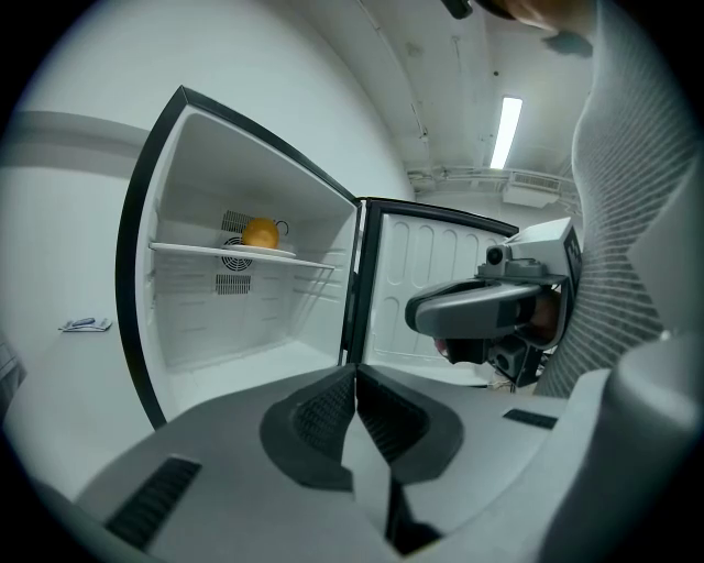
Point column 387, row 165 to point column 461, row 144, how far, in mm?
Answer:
Approx. 1595 millimetres.
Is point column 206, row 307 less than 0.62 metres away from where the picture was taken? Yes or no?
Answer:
Yes.
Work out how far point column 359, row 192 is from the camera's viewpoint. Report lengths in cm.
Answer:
Approx. 168.8 centimetres.
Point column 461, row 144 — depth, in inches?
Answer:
Approx. 87.0 inches.
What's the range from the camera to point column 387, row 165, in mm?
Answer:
Approx. 2304 millimetres.
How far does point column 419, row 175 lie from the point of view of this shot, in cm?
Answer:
Approx. 336.2 centimetres.
